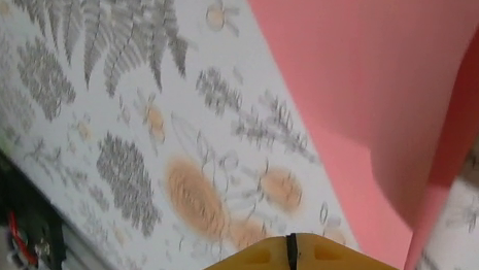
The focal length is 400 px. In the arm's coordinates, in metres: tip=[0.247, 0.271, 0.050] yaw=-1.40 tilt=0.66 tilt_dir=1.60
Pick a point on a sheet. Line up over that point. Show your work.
Sheet: at (387, 10)
Where the gripper would land: (368, 184)
Gap right in the picture ≈ 0.003 m
Gap up in the picture ≈ 0.052 m
Picture right, in the arm's axes = (cos(yaw), sin(yaw)) = (cos(-1.40), sin(-1.40)) = (0.170, -0.985)
Picture up, in the arm's axes = (-sin(yaw), cos(yaw)) = (0.985, 0.170)
Move = gap right × picture right + gap up × picture up = 0.003 × (0.170, -0.985) + 0.052 × (0.985, 0.170) = (0.052, 0.006) m
New position = tip + move = (0.247, 0.271) + (0.052, 0.006) = (0.299, 0.277) m
Length of the move = √(0.052² + 0.006²) = 0.052 m
Lined up before the move (within 0.02 m)? 0.052 ≥ 0.02, so no
